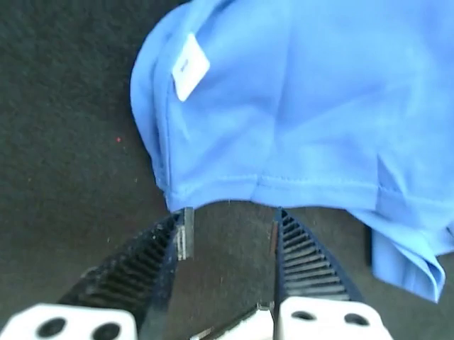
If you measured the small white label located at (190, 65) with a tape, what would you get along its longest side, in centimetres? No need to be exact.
2 cm.
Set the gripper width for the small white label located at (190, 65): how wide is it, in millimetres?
About 13 mm across.
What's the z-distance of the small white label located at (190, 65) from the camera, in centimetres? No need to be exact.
Looks like 14 cm.
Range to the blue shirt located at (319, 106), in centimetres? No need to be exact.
The camera is 16 cm from the blue shirt located at (319, 106).
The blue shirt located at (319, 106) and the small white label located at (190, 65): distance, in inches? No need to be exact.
It comes to 3 in.
